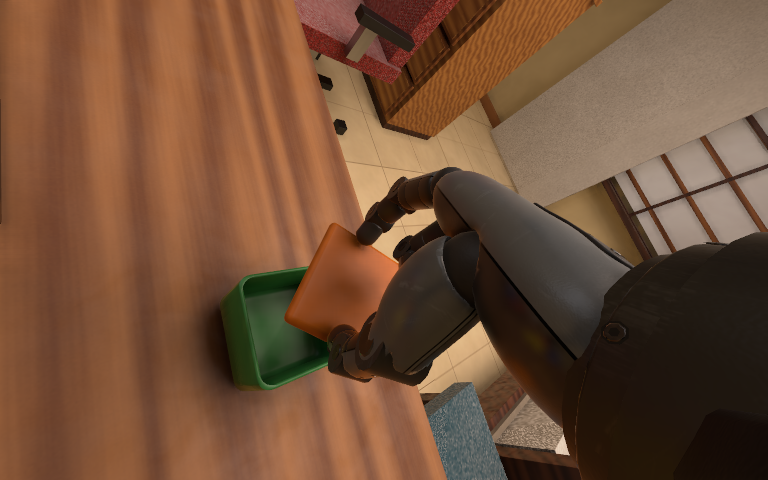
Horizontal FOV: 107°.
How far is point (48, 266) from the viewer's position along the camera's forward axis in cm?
18.8

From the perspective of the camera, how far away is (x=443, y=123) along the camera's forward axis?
86.30 inches

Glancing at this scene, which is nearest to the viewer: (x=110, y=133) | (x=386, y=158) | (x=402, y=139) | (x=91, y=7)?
(x=110, y=133)

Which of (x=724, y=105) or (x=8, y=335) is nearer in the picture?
(x=8, y=335)

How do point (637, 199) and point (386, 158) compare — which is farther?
point (637, 199)

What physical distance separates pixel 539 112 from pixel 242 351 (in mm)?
3647

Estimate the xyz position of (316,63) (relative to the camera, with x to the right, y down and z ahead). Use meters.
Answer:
(-0.427, -1.115, 1.817)

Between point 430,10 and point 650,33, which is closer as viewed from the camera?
point 430,10

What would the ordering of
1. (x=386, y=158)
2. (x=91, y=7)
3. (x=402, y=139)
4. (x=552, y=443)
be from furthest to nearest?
(x=402, y=139), (x=386, y=158), (x=552, y=443), (x=91, y=7)

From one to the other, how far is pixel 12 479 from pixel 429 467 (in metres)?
0.315

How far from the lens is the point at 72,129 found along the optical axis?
0.224 metres

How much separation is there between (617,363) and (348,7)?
5.415ft

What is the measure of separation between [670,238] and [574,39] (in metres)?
2.229

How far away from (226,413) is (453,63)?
1.887 meters

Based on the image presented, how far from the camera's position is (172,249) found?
0.236 meters

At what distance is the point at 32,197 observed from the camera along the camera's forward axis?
0.195 metres

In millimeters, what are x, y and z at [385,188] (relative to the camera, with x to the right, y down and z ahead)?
(9, -319, 1782)

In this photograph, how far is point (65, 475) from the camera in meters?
0.162

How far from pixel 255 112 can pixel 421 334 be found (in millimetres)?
350

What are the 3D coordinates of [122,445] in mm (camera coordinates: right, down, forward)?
(-163, 128, 179)

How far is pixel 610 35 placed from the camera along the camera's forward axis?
2832 millimetres

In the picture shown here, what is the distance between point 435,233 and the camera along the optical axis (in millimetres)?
156

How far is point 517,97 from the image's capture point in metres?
3.489
